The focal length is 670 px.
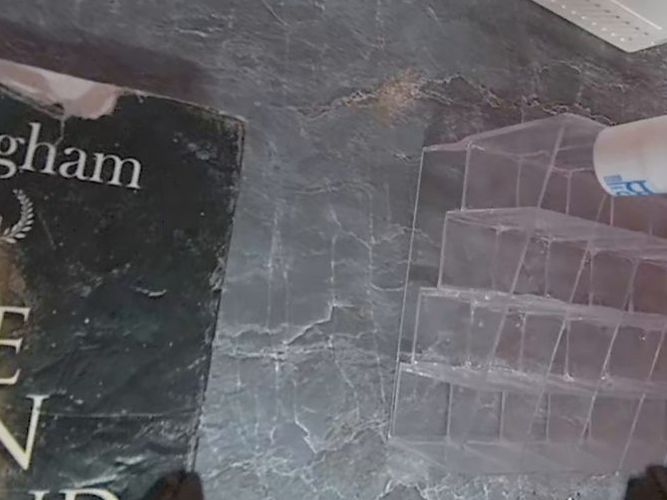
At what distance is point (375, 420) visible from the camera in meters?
0.236

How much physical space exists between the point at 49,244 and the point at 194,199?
34mm

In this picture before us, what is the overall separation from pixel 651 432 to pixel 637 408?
1.4cm

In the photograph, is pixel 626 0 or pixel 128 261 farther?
pixel 626 0

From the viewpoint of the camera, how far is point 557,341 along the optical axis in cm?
27.4

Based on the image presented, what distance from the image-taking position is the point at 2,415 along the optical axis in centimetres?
16.9

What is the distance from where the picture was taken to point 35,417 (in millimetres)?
172

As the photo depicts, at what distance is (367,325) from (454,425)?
50 millimetres

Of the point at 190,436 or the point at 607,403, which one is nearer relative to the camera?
the point at 190,436

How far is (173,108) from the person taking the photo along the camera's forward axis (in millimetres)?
180

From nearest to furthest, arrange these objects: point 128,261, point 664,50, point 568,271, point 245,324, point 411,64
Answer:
1. point 128,261
2. point 245,324
3. point 411,64
4. point 568,271
5. point 664,50

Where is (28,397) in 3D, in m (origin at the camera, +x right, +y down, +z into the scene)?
(-0.068, 0.029, 0.171)

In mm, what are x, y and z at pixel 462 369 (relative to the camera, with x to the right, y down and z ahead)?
(48, 39, 252)

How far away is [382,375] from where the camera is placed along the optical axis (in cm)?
23.7

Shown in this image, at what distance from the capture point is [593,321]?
28.4 cm

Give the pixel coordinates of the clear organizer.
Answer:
(564,325)

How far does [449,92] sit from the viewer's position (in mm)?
248

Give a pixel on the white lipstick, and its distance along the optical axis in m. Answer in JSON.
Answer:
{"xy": [664, 153], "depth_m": 0.161}

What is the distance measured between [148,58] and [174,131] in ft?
0.101
